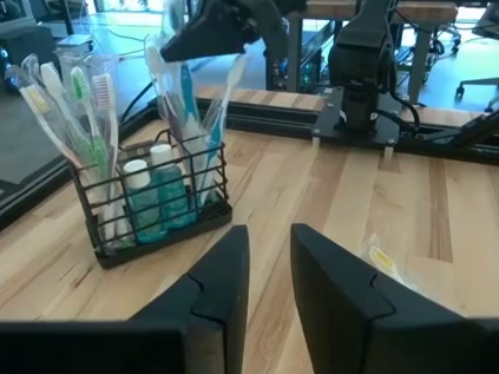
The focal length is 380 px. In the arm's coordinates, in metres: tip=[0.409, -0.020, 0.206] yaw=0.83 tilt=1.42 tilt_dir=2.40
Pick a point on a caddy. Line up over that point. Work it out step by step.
Caddy: at (157, 196)
Where the gripper would land: below the image
Gap right in the image ≈ -0.096 m
Gap up in the image ≈ 0.243 m
Image right, in the arm's axes = (cos(yaw), sin(yaw)) = (cos(0.83), sin(0.83)) = (0.675, 0.738)
Image up, in the arm's axes = (-sin(yaw), cos(yaw)) = (-0.738, 0.675)
Move = gap right · image right + gap up · image up = -0.096 · (0.675, 0.738) + 0.243 · (-0.738, 0.675) = (-0.244, 0.093) m
Goal = tip + move = (0.409, -0.020) + (-0.244, 0.093) = (0.165, 0.073) m
Distance to move = √((-0.244)² + 0.093²) = 0.261 m
Already lined up (within 0.02 m)? 0.261 ≥ 0.02, so no
